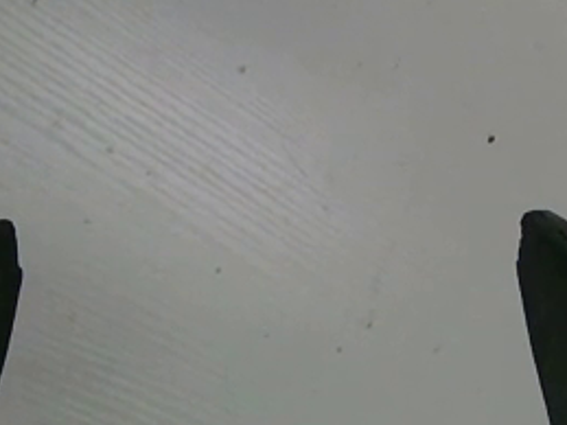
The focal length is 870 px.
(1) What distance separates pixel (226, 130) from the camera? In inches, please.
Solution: about 14.0 in
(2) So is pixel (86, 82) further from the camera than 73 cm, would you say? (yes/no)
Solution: no
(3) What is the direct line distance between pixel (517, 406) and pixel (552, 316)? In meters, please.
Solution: about 0.308 m
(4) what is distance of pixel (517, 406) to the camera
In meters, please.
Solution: about 0.420 m
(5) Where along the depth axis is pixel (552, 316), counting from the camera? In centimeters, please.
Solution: about 13.0 cm
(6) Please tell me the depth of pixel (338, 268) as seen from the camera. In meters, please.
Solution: about 0.379 m
